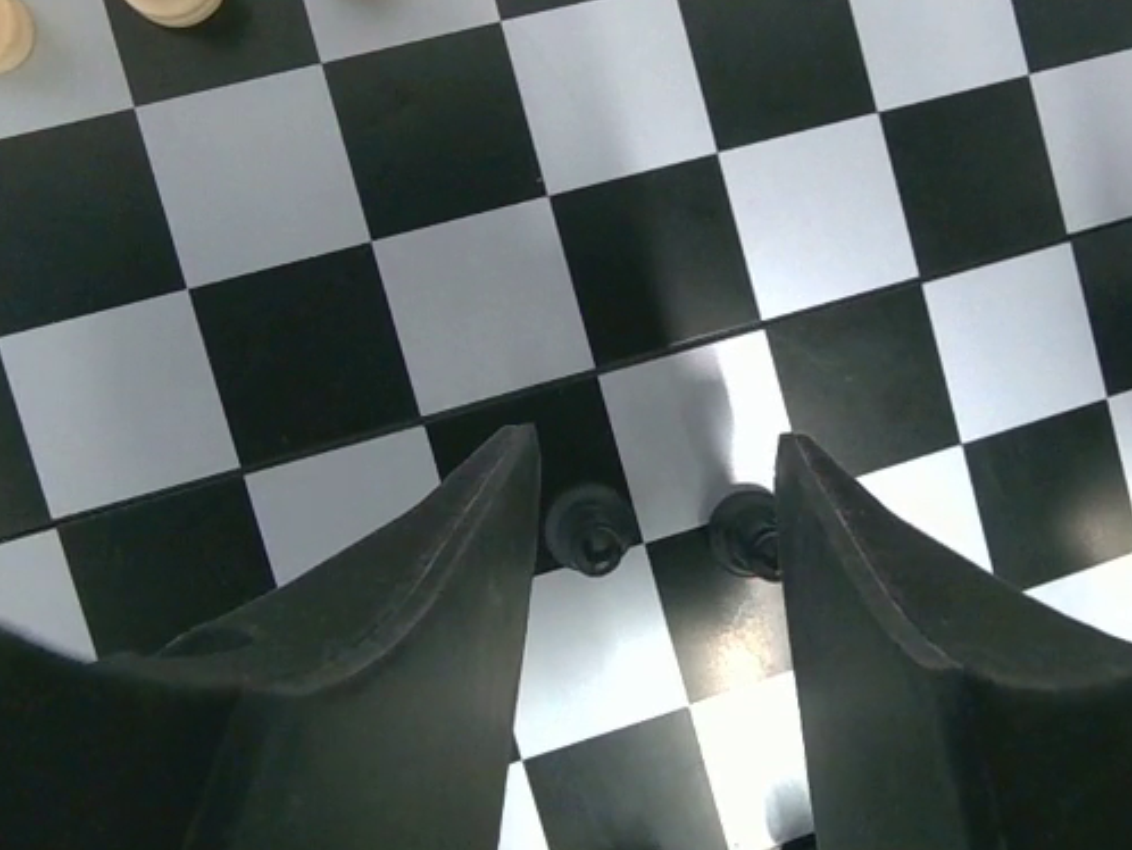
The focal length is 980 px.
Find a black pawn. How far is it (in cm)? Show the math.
Location: (739, 530)
Opposite edges: (739, 487), (746, 576)
Size in pixels = sqrt((746 - 739)^2 + (576 - 487)^2) = 89 px
True size ≈ 1.6 cm
Distance = focal length * true size / size in pixels = 980 * 1.6 / 89 = 17.6 cm
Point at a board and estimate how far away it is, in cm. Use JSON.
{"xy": [673, 192], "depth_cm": 17.7}
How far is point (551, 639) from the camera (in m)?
0.176
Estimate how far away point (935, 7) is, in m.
0.184
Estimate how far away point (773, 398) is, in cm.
18.1
